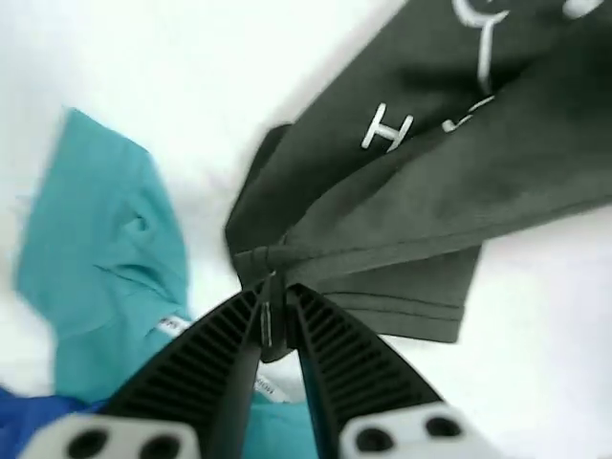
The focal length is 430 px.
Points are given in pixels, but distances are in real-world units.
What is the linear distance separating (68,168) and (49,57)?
51mm

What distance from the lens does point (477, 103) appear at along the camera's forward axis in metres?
0.18

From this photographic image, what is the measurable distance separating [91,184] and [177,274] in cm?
5.9

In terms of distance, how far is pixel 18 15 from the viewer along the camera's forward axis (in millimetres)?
195

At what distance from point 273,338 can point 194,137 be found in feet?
0.38

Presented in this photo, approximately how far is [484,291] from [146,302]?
16.0cm

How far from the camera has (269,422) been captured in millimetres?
235

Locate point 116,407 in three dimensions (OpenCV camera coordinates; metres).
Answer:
(-0.033, 0.033, 0.079)

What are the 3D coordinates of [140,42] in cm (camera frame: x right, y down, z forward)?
(-6.9, -8.0, 19.3)

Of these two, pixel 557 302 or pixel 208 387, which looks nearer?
pixel 208 387

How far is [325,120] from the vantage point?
181 millimetres

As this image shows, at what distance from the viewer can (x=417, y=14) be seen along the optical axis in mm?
171

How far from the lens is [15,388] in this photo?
0.832 ft

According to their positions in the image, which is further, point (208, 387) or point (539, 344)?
point (539, 344)

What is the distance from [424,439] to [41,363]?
24.5 centimetres

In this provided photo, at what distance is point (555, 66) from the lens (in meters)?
0.16

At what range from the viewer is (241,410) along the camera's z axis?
0.10 m

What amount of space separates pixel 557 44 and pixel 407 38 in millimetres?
55

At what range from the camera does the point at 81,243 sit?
21.7 centimetres

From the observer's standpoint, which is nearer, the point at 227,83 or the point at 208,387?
the point at 208,387

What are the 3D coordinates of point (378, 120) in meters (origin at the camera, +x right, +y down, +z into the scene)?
(0.034, -0.043, 0.180)
